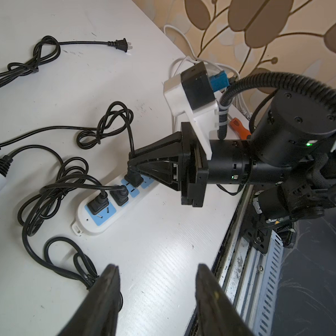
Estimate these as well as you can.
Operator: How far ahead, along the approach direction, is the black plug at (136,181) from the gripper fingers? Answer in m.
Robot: ~0.191 meters.
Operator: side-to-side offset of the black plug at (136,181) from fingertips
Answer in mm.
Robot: Left by 34 millimeters.
